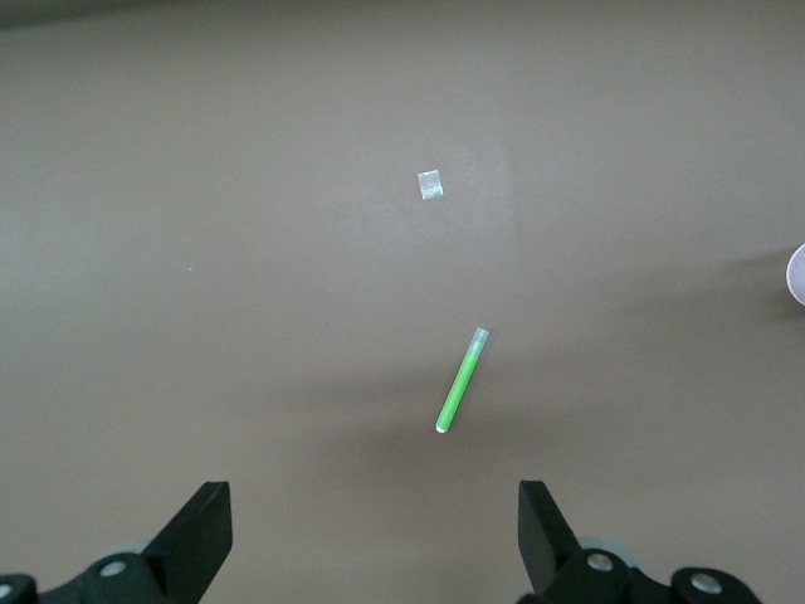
Should the hand be moved left or right to match up with the green pen?
Answer:
Right
Along the approach axis only, how far from the fingertips to the green pen? Roughly is fine.
Answer:
~41 cm
